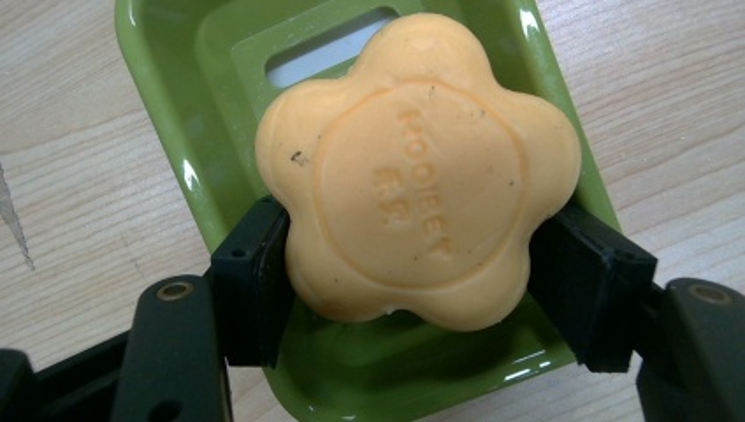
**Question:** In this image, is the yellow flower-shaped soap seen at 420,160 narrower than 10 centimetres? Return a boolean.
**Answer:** True

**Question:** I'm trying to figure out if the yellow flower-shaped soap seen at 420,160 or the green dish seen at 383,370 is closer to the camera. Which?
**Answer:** yellow flower-shaped soap

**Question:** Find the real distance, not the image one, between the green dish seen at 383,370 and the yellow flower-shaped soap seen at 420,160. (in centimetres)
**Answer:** 7.3

